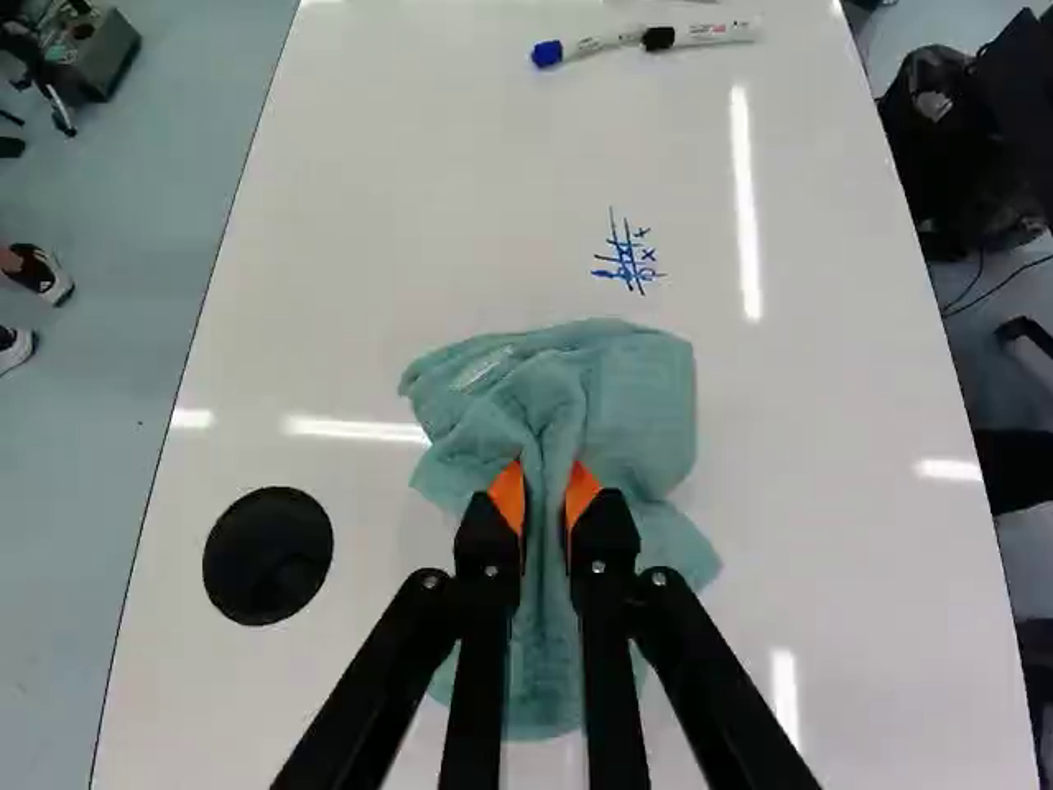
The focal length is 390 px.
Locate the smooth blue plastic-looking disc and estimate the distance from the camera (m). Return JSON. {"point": null, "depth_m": null}
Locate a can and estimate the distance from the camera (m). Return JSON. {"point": null, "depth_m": null}
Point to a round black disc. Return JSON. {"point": [267, 553]}
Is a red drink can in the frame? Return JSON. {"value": false}
